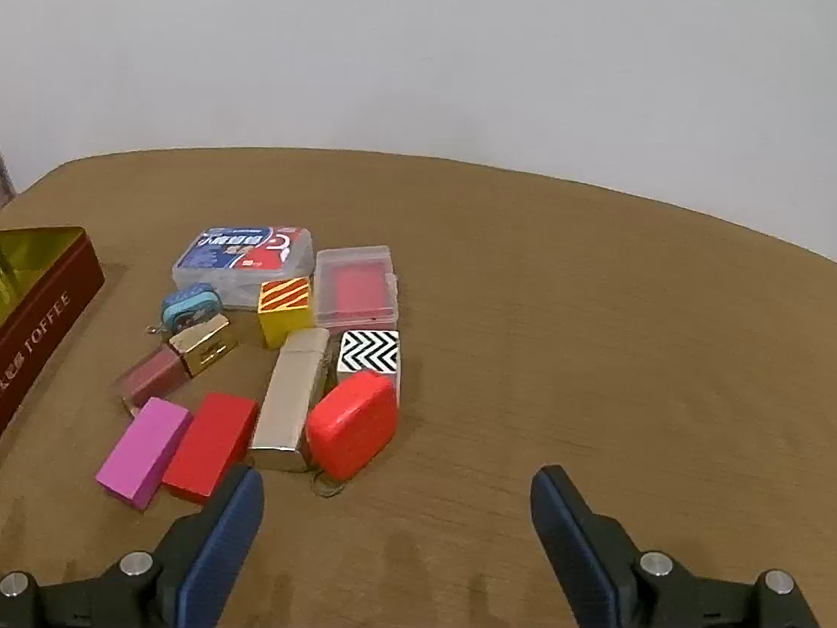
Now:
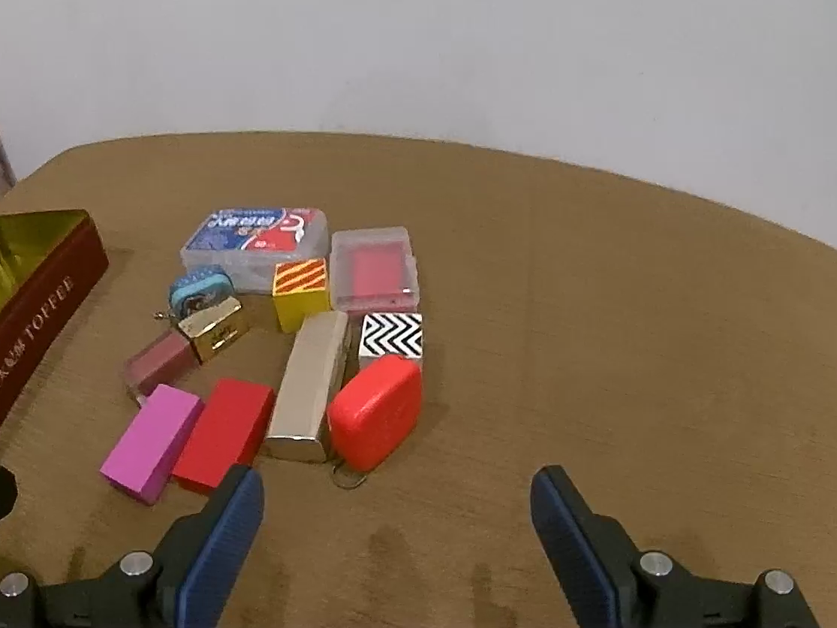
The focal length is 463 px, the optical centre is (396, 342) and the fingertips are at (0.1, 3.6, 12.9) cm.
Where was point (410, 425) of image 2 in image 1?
[387, 436]
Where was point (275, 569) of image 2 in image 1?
[267, 576]
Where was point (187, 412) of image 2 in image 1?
[177, 424]
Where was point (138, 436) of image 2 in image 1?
[131, 446]
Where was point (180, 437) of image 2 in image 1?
[170, 447]
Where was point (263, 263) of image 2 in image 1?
[249, 281]
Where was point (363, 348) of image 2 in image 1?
[341, 363]
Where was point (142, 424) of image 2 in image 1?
[134, 434]
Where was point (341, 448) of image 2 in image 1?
[320, 459]
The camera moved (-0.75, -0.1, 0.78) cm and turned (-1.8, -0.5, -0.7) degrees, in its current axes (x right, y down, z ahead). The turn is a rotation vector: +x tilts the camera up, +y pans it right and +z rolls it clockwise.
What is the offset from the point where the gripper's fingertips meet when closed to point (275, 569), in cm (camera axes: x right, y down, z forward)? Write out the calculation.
Same point in image 1: (267, 576)
Lens distortion: too large to triangulate
Depth ≈ 17.6 cm
Right of the camera ≈ -5.2 cm
Down from the camera ≈ 9.7 cm
From the fingertips = (right, down, depth) − fingertips = (-5.2, 9.7, 17.6) − (0.1, 3.6, 12.9) = (-5.3, 6.1, 4.7) cm
Between the fingers? no
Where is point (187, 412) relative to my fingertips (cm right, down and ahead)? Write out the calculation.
Same point in image 1: (177, 424)
Lens distortion: too large to triangulate
Depth ≈ 21.5 cm
Right of the camera ≈ -10.6 cm
Down from the camera ≈ 3.6 cm
From the fingertips = (right, down, depth) − fingertips = (-10.6, 3.6, 21.5) − (0.1, 3.6, 12.9) = (-10.7, 0.0, 8.6) cm
Between the fingers? no
